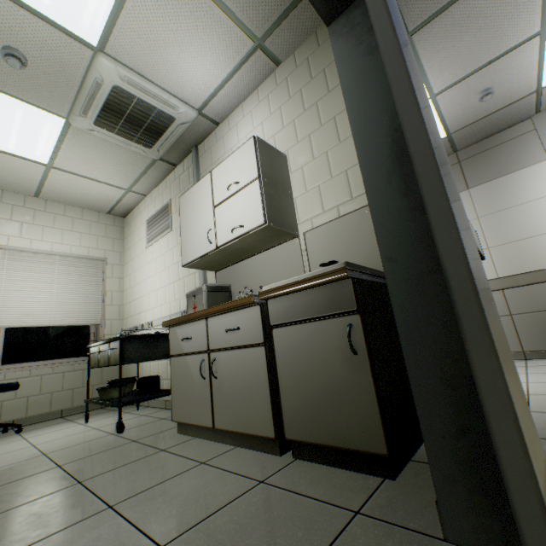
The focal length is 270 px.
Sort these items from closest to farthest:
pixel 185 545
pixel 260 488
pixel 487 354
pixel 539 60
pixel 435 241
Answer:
pixel 487 354 < pixel 435 241 < pixel 185 545 < pixel 260 488 < pixel 539 60

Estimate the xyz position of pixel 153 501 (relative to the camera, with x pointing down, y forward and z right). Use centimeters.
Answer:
(106, 127, -56)

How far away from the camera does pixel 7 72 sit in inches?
97.1

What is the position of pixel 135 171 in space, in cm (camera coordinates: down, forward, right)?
(-148, 399, -201)

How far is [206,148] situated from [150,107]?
0.77 m

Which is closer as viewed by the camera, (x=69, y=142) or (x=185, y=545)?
(x=185, y=545)

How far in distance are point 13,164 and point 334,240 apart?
14.0ft

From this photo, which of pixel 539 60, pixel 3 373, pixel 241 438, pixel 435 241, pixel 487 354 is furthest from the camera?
pixel 3 373

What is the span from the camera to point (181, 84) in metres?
2.79

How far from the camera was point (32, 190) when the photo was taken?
4109mm

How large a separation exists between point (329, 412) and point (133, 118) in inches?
136

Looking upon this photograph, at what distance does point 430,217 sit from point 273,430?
1.47 m

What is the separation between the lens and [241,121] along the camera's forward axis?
3068 millimetres

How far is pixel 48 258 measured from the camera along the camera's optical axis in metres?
4.18

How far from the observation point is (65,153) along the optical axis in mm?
3475

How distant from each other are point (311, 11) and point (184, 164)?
2307mm

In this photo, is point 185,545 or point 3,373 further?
point 3,373

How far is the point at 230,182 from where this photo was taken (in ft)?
7.82

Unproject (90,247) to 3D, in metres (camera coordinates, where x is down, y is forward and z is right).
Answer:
(-0.43, 4.69, -3.13)

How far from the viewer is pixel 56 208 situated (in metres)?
4.46

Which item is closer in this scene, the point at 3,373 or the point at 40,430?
the point at 40,430

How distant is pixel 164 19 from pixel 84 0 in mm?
561

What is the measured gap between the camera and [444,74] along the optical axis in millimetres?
3055
